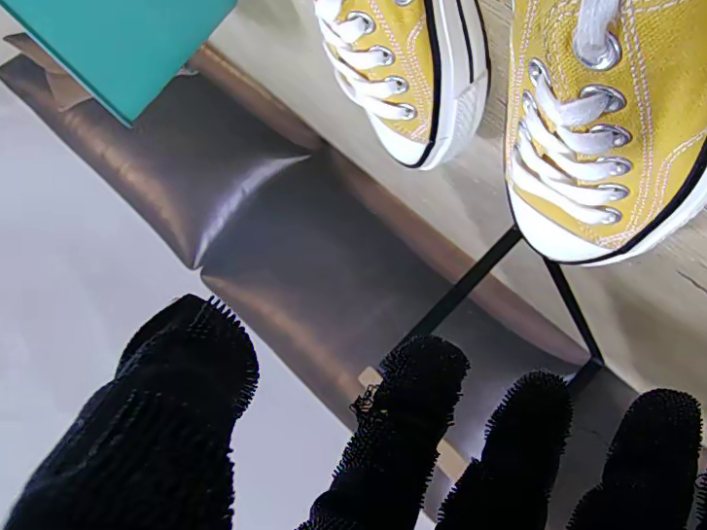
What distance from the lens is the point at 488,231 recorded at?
44.9 centimetres

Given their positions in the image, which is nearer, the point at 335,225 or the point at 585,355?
the point at 585,355

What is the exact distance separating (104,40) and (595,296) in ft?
1.337

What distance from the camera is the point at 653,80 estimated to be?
124 mm

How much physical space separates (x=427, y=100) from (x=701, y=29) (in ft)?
0.532

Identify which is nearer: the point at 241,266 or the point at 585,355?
the point at 585,355

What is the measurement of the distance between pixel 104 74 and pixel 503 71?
1.049 ft

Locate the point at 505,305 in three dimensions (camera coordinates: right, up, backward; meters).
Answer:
(0.154, -0.041, -0.522)

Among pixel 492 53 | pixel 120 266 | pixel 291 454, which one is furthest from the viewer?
pixel 120 266

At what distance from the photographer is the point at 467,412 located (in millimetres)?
507

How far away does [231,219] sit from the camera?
656 millimetres

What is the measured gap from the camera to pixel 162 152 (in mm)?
706

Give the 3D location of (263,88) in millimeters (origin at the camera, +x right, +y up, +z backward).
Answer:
(-109, 217, -706)

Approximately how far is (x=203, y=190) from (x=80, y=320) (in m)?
0.205

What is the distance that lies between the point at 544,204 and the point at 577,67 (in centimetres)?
8.2

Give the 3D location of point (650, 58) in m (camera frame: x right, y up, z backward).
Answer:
(0.067, 0.046, -0.118)

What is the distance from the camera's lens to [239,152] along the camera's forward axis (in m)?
0.685

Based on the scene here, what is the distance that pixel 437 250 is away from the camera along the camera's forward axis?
564 millimetres

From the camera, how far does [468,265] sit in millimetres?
542

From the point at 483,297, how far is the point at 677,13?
17.38 inches

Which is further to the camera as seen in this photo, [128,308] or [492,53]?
[128,308]

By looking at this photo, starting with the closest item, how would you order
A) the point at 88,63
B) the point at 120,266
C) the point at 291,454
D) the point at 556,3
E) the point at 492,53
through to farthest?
the point at 556,3, the point at 492,53, the point at 88,63, the point at 291,454, the point at 120,266

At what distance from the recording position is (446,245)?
56.4cm
